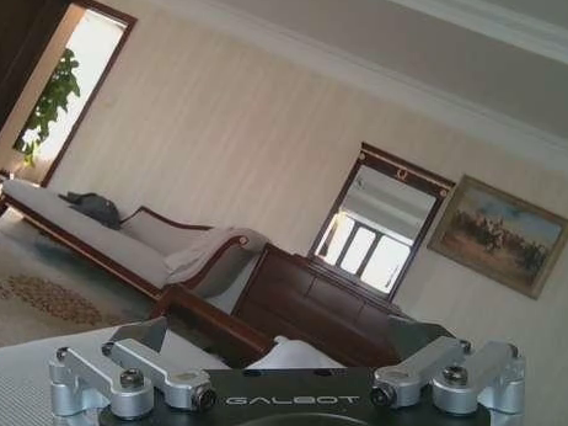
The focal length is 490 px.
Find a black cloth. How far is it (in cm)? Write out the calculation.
Position in the image: (90, 203)
Endpoints: (68, 193), (120, 219)
Size in the image = √((120 - 68)² + (219 - 193)²) = 58 px
True size ≈ 46.5 cm
Distance from the camera = focal length · true size / size in the image = 490 · 46.5 / 58 = 392.8 cm
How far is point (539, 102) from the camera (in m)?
3.104
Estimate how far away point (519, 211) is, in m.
3.451
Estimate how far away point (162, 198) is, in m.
4.025
